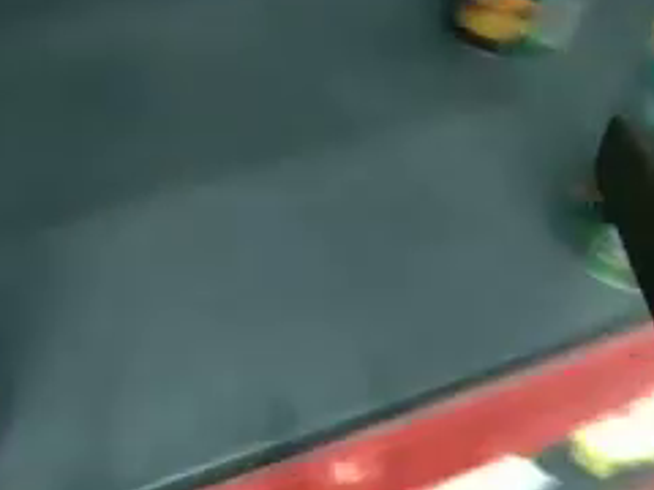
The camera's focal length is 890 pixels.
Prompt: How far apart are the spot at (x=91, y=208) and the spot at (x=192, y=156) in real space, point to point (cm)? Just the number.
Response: 6.2

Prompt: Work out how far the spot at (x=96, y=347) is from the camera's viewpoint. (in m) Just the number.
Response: 0.387

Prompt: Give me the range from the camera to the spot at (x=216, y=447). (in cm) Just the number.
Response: 36.5

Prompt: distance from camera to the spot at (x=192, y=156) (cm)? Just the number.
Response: 46.5

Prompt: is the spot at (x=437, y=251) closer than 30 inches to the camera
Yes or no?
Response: yes

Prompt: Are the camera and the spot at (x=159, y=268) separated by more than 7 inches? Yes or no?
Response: yes

